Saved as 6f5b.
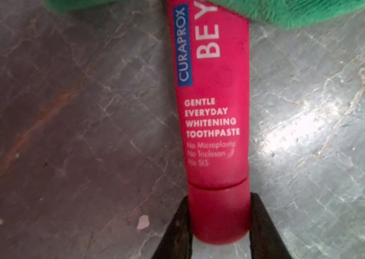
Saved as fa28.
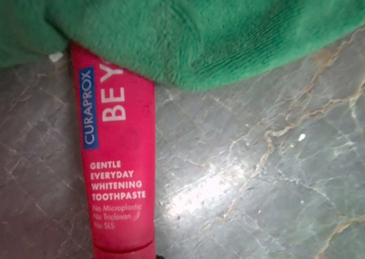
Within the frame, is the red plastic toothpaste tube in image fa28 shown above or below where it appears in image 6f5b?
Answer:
below
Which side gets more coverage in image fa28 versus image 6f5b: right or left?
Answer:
right
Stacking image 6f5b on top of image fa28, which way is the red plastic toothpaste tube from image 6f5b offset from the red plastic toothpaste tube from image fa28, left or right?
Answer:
right
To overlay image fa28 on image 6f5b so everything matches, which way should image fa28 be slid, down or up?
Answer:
up
